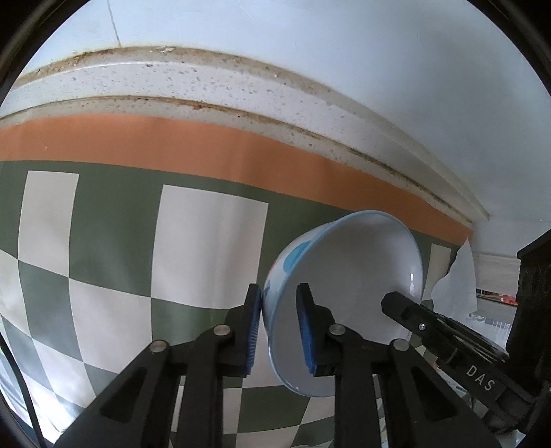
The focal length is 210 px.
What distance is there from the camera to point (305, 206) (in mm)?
157

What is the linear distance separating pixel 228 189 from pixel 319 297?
0.328 ft

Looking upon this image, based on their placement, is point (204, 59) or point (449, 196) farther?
point (449, 196)

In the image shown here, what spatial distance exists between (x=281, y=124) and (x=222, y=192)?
69 millimetres

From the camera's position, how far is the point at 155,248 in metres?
0.121

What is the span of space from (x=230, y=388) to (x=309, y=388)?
0.282 feet

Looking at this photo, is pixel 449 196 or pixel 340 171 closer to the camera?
pixel 340 171

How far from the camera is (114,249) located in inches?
4.33

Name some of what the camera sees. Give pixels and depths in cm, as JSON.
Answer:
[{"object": "speckled white ledge", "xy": [207, 86], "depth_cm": 10.6}, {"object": "white bowl", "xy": [348, 286], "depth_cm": 14.9}]

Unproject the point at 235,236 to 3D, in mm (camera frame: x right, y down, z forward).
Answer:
(-29, 1, 140)

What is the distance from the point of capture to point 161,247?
123 mm

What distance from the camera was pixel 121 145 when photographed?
10.7cm

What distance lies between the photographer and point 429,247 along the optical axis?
22.5 centimetres

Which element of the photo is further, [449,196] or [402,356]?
[449,196]

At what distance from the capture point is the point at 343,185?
0.169 metres

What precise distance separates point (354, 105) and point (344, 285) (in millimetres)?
130

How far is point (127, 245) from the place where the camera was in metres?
0.114

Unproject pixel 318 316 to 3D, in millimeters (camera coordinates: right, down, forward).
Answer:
(17, 35, 85)
